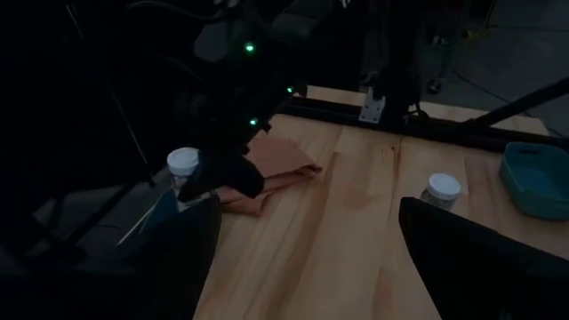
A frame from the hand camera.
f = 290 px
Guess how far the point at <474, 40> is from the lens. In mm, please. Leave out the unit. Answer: 3352
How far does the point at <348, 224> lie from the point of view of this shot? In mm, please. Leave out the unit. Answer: 510
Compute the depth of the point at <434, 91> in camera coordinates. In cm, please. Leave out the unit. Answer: 234
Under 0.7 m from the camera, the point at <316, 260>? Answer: Yes.
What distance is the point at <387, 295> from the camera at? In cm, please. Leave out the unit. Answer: 41
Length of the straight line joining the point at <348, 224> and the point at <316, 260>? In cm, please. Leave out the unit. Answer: 9
